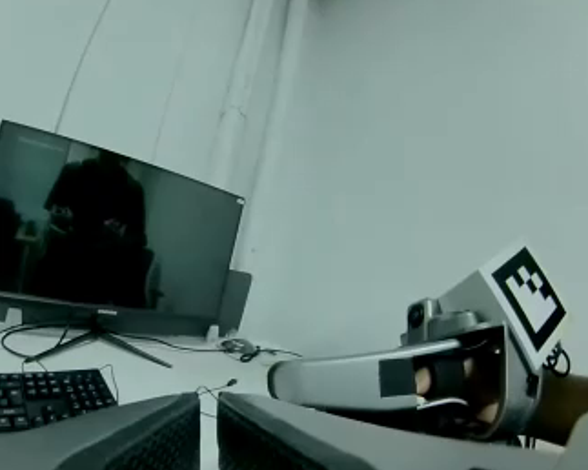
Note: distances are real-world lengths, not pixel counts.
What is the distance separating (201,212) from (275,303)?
57.8cm

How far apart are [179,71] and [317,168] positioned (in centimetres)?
63.6

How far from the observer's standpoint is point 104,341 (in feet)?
1.82

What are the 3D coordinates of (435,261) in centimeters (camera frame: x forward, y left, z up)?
(85.7, -43.9, -7.5)

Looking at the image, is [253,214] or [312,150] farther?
[312,150]

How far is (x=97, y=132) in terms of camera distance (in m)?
0.64

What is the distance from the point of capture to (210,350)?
0.76 metres

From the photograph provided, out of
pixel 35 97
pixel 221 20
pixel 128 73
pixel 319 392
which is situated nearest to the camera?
pixel 319 392

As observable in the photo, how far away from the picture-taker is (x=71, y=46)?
546 millimetres

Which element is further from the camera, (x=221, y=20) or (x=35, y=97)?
(x=221, y=20)

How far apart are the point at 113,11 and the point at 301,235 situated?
3.433ft

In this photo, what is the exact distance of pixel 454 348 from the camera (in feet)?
0.49

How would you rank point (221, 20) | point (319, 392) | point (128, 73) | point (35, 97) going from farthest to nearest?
point (221, 20), point (128, 73), point (35, 97), point (319, 392)

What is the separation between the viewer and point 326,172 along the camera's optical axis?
1109 millimetres

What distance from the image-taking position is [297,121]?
3.830 feet

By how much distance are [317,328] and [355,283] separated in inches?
8.53

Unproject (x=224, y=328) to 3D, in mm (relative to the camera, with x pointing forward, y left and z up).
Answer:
(874, 222, -318)

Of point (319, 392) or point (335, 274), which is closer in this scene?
point (319, 392)

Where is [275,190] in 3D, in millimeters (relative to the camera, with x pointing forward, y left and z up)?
(1109, 69, 179)

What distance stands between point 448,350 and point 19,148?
0.68 m

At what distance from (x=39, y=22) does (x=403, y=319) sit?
141.9 cm

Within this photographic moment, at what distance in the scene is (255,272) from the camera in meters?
1.05

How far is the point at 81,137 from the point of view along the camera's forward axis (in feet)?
1.97
